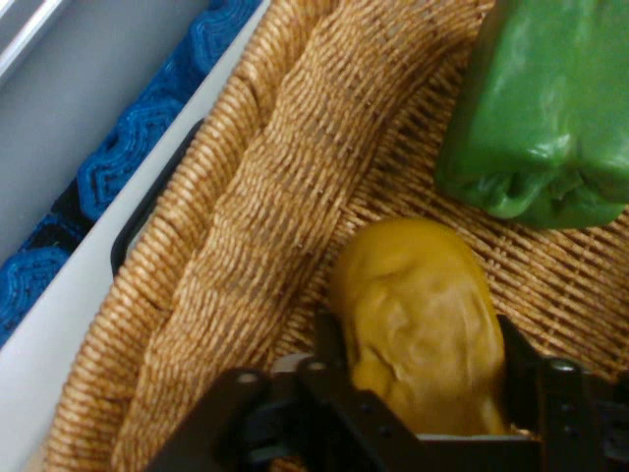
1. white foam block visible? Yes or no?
No.
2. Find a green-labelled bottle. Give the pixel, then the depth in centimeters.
I can't find the green-labelled bottle in this picture.
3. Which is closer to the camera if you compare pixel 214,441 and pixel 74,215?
That's pixel 214,441.
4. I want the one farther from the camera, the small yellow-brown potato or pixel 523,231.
Pixel 523,231 is farther.
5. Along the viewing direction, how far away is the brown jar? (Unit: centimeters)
I don't see any brown jar in this image.
